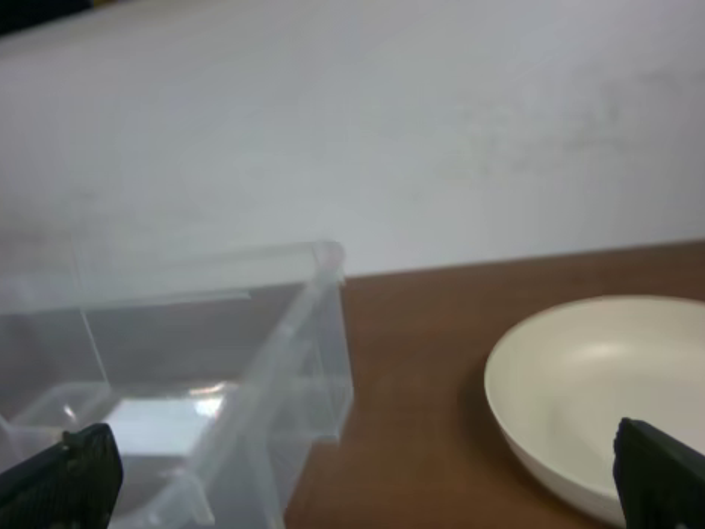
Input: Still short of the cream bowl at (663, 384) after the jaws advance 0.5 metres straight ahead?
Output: nope
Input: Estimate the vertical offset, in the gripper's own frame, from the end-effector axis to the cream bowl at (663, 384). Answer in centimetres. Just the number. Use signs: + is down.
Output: +15.8
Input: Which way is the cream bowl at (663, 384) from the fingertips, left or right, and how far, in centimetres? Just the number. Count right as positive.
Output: +22.8
